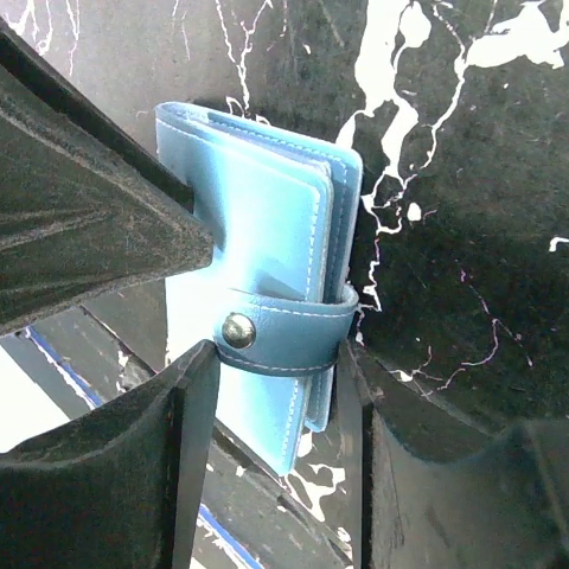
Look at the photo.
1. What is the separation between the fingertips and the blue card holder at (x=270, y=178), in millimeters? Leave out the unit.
49
